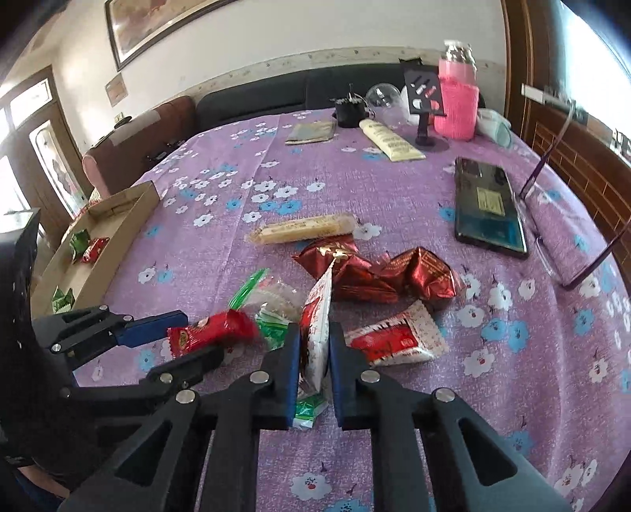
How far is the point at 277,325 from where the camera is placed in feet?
0.447

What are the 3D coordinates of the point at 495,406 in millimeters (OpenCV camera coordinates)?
(105, 81, 93)

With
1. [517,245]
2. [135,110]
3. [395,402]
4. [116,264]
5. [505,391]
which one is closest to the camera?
[395,402]

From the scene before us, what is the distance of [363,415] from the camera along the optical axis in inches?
2.54

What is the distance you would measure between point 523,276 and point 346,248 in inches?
6.05

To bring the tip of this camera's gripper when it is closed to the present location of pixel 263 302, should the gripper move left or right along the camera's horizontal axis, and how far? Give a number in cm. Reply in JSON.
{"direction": "left", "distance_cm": 3.3}

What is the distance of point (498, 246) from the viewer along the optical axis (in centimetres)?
16.2

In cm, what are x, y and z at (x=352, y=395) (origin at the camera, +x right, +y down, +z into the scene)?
(1.2, 4.3, 7.1)

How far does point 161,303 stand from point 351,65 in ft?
5.118

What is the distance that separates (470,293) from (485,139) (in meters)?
0.358

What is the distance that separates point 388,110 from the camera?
37.4cm

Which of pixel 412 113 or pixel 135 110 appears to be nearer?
pixel 412 113

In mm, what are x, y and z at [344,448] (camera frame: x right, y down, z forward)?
(15, 95, 99)

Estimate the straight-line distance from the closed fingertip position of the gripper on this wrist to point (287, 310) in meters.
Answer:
0.024

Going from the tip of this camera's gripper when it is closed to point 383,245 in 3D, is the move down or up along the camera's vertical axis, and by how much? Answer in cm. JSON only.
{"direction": "up", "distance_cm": 5.3}

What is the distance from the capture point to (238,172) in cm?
33.2

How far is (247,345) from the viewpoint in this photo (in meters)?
0.151

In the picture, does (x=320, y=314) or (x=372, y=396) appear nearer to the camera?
(x=372, y=396)

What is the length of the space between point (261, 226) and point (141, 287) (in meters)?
0.147

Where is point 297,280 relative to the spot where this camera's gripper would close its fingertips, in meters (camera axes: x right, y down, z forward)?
(-0.014, -0.026, 0.053)

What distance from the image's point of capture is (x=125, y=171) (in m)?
0.999

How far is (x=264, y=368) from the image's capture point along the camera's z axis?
0.086 metres

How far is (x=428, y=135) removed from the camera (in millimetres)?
343

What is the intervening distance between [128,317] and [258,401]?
12.9cm

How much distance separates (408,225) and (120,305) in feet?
0.986

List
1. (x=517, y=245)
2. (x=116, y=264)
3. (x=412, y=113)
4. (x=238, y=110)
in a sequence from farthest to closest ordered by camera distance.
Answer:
(x=238, y=110), (x=412, y=113), (x=116, y=264), (x=517, y=245)

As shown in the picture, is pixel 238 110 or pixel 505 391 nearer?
pixel 505 391
